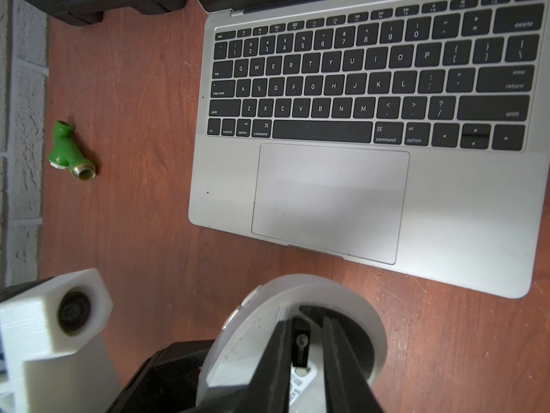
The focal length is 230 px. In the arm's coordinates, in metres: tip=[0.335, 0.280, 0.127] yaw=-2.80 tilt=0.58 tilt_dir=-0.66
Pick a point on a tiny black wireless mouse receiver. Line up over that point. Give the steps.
Tiny black wireless mouse receiver: at (300, 343)
Going straight down, the gripper lands at: (310, 334)
Error right in the image ≈ -0.001 m
Error up in the image ≈ 0.001 m
Image right, in the arm's axes = (cos(yaw), sin(yaw)) = (cos(-2.80), sin(-2.80)) = (-0.942, -0.335)
Image up, in the arm's axes = (-sin(yaw), cos(yaw)) = (0.335, -0.942)
Move = error right × image right + error up × image up = -0.001 × (-0.942, -0.335) + 0.001 × (0.335, -0.942) = (0.001, -0.001) m
New position = tip + move = (0.335, 0.280) + (0.001, -0.001) = (0.336, 0.279) m
Length of the move = √(0.001² + (-0.001)²) = 0.001 m
Lined up before moving (within 0.02 m)? 0.001 < 0.02, so yes
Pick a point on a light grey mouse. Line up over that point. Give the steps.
Light grey mouse: at (347, 297)
Going straight down, the gripper lands at: (310, 334)
Error right in the image ≈ 0.014 m
Error up in the image ≈ 0.015 m
Image right, in the arm's axes = (cos(yaw), sin(yaw)) = (cos(-2.80), sin(-2.80)) = (-0.942, -0.335)
Image up, in the arm's axes = (-sin(yaw), cos(yaw)) = (0.335, -0.942)
Move = error right × image right + error up × image up = 0.014 × (-0.942, -0.335) + 0.015 × (0.335, -0.942) = (-0.008, -0.019) m
New position = tip + move = (0.335, 0.280) + (-0.008, -0.019) = (0.327, 0.261) m
Length of the move = √((-0.008)² + (-0.019)²) = 0.021 m
Lined up before moving (within 0.02 m)? 0.021 ≥ 0.02, so no
